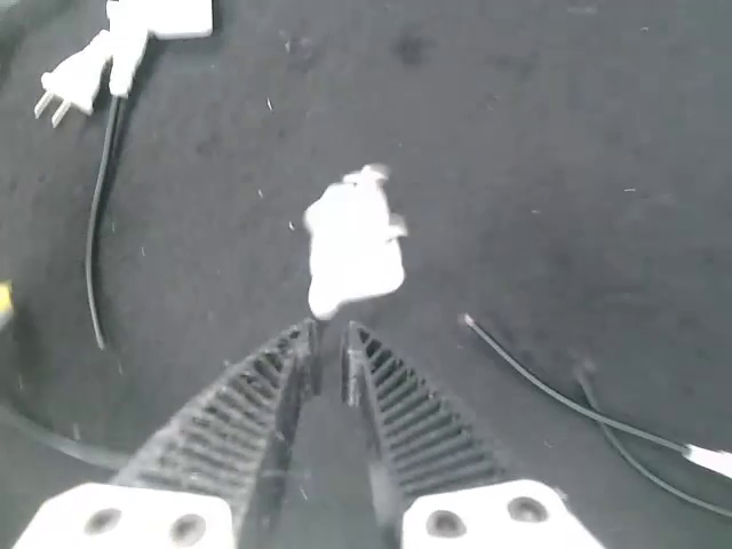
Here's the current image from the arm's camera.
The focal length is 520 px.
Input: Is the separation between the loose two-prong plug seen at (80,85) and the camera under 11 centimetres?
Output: No
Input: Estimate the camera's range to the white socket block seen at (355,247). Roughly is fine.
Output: About 26 centimetres
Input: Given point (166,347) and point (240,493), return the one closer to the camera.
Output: Point (240,493)
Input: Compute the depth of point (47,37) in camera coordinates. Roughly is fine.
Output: About 26 centimetres
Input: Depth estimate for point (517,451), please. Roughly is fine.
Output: About 25 centimetres
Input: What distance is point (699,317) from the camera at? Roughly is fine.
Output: About 25 centimetres
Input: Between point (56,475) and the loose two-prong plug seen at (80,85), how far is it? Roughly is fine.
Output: About 19 centimetres
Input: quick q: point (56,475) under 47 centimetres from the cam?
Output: Yes
